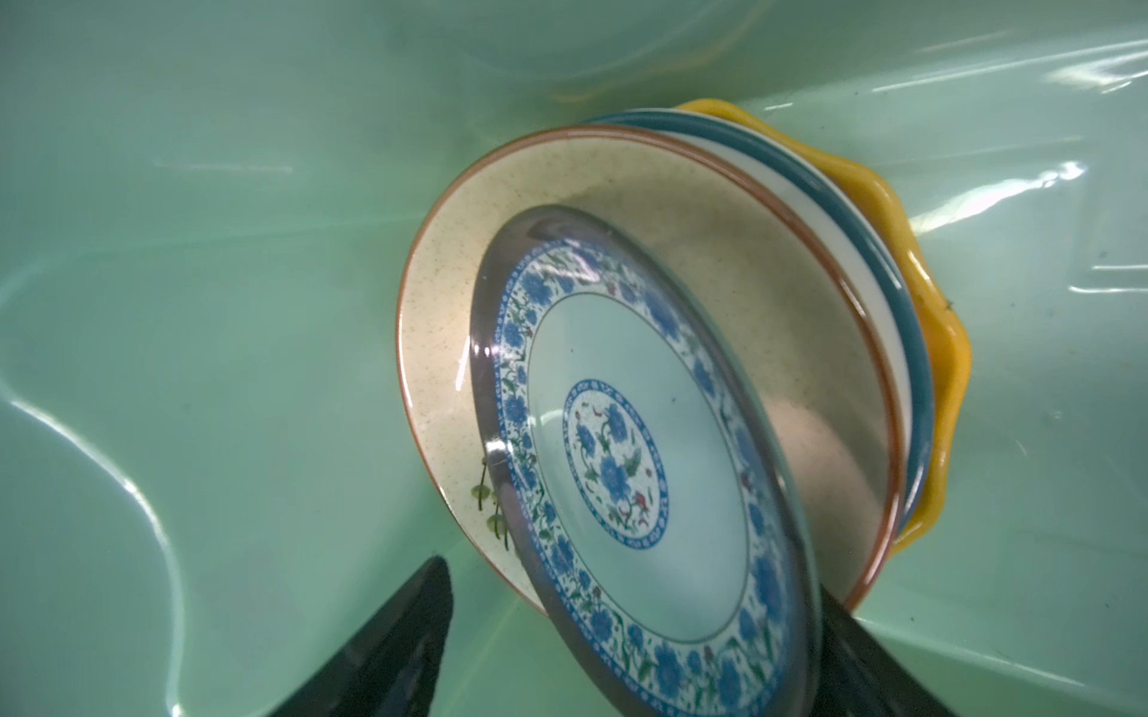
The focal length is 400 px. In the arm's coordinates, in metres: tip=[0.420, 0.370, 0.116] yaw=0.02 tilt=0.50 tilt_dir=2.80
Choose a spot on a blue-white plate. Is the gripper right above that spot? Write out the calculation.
Blue-white plate: pixel (620, 471)
Going straight down, the gripper lands at: (652, 487)
Gap right in the picture ≈ -0.015 m
Gap up in the picture ≈ -0.005 m, after correcting for the viewing angle (in raw pixels, the point is above the landing spot)
Picture right, in the arm's axes = (cos(yaw), sin(yaw)) = (cos(0.02), sin(0.02)) = (1.000, 0.020)
Picture up, in the arm's axes = (-sin(yaw), cos(yaw)) = (-0.020, 1.000)
Move = gap right × picture right + gap up × picture up = -0.015 × (1.000, 0.020) + (-0.005) × (-0.020, 1.000) = (-0.015, -0.005) m
New position = tip + move = (0.420, 0.370) + (-0.015, -0.005) = (0.405, 0.365) m
Length of the move = √((-0.015)² + (-0.005)²) = 0.016 m
Lined up (within 0.02 m)? 0.016 < 0.02, so yes
